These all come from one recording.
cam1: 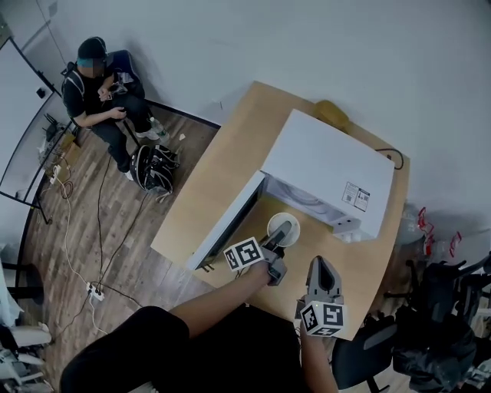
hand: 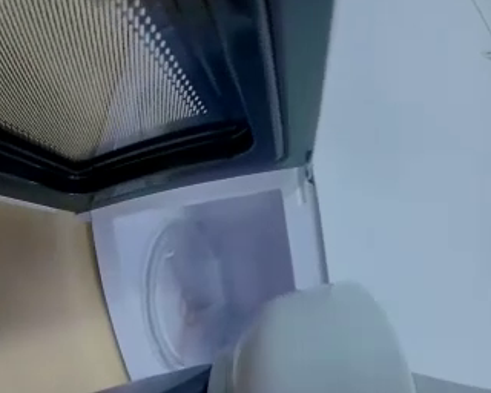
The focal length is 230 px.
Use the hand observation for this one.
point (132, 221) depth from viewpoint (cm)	23.2
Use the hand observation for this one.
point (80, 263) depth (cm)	20.7
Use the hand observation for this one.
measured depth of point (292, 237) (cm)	18.8
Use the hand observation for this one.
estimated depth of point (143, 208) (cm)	20.6
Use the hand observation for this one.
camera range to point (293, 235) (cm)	18.7
